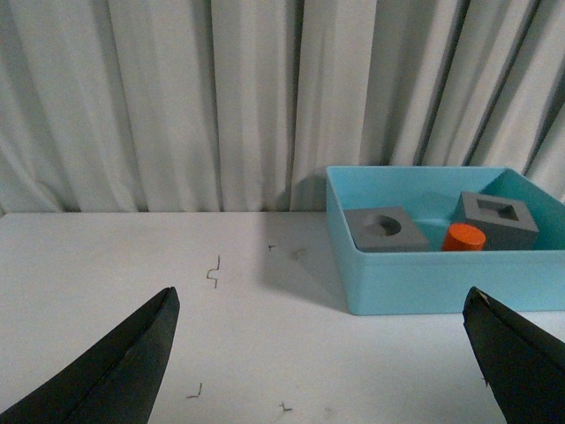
<question>Now find how far pixel (215,38) is from pixel (419,283). Measure in inches.</question>
<answer>15.9 in</answer>
<question>At what distance from the camera does pixel (77,141) appear? Measure in inches.</question>
<answer>21.6 in</answer>
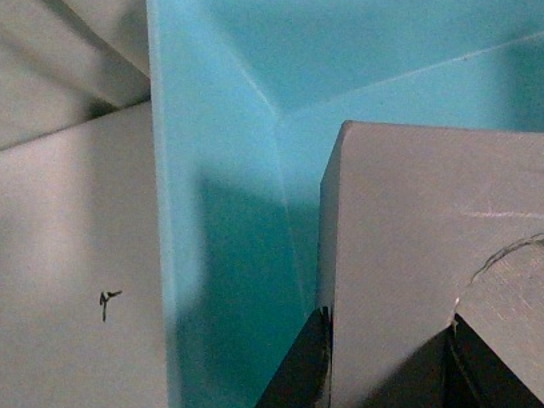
<question>Now find how far pixel (59,214) is from pixel (510,364). Measure in inches.</question>
<answer>10.3 in</answer>
<question>At what distance from the camera does pixel (20,338) appear? Measure in inches.</question>
<answer>11.2 in</answer>
